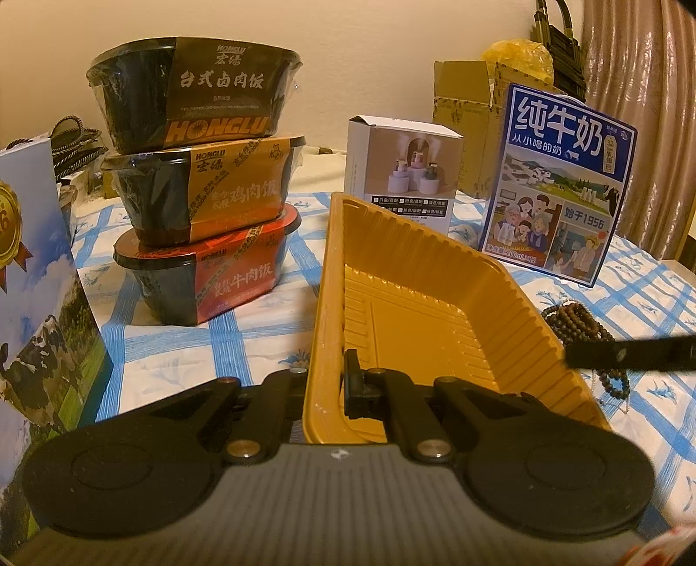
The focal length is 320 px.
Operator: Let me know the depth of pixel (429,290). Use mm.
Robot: 343 mm.
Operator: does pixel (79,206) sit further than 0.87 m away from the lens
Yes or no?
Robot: No.
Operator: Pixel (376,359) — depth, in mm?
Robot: 226 mm.
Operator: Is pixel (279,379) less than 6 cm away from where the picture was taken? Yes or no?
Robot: No.
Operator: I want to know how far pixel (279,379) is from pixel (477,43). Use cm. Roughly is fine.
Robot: 157 cm.
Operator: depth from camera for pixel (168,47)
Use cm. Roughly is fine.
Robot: 16 cm.
